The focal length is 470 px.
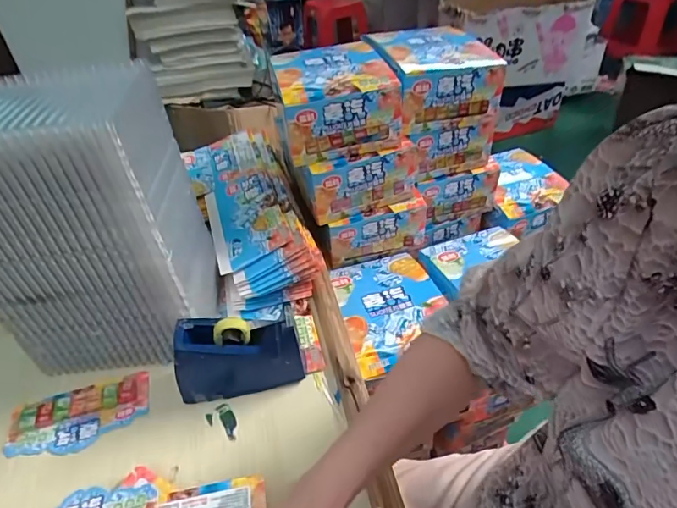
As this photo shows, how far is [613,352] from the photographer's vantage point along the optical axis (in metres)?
0.269

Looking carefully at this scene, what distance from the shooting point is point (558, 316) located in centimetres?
28.2

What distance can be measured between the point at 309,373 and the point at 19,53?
262.5 centimetres

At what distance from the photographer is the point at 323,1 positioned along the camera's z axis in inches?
101.77

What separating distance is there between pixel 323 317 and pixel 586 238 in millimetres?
383

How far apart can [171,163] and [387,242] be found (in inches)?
13.17

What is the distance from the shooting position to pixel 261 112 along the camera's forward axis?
38.26 inches

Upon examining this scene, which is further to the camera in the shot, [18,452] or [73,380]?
[73,380]

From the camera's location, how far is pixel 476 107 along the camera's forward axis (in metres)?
0.669

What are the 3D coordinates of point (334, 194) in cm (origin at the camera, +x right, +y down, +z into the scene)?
(-0.5, -8.2, 64.8)

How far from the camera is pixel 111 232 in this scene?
43.2 cm

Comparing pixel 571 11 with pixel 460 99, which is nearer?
pixel 460 99

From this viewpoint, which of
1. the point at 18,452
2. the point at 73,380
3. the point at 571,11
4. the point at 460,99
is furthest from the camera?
the point at 571,11

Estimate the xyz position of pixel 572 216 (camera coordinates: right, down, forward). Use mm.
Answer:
(144, -23, 290)

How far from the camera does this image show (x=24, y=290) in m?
0.463

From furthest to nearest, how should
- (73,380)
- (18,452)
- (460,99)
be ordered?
(460,99), (73,380), (18,452)

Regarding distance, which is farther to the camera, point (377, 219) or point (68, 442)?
point (377, 219)

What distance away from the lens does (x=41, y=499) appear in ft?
1.490

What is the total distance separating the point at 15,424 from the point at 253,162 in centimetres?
47.6

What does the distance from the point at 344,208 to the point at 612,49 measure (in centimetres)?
231.6

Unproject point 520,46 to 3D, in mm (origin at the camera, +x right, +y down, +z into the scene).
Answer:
(680, -774, 1755)

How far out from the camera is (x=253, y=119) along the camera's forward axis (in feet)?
3.208

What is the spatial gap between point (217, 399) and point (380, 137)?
384 millimetres
